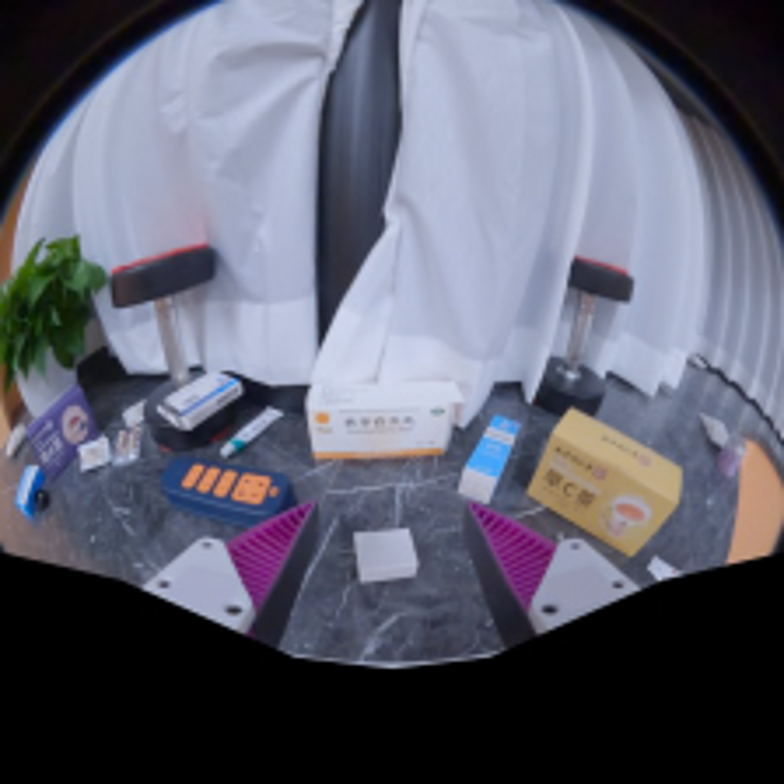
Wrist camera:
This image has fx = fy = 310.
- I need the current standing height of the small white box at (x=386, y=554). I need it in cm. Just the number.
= 2.7
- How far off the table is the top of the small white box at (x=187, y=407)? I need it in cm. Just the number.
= 7.7
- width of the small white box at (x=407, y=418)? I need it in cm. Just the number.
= 8.2
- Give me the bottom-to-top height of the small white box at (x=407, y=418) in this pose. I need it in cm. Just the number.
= 7.8
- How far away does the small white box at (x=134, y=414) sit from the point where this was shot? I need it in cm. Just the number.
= 40.9
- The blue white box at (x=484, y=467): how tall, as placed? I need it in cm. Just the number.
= 4.2
